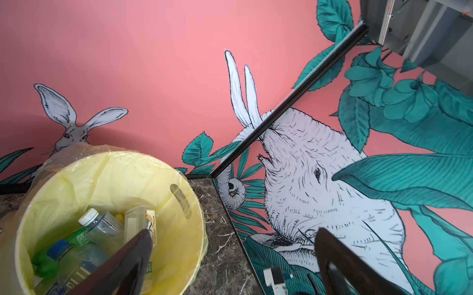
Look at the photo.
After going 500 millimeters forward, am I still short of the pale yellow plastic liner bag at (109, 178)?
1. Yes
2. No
2. No
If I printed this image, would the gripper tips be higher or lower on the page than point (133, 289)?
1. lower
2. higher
2. higher
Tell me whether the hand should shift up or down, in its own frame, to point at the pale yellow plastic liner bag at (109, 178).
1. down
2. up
1. down
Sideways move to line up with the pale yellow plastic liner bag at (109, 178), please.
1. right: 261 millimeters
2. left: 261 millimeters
2. left: 261 millimeters
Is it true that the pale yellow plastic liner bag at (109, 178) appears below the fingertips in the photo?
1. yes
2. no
2. no
